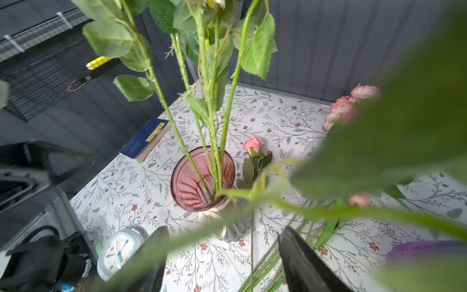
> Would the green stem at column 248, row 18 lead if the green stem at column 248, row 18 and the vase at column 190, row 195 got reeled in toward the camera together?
yes
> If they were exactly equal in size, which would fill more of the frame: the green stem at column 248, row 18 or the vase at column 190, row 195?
the green stem
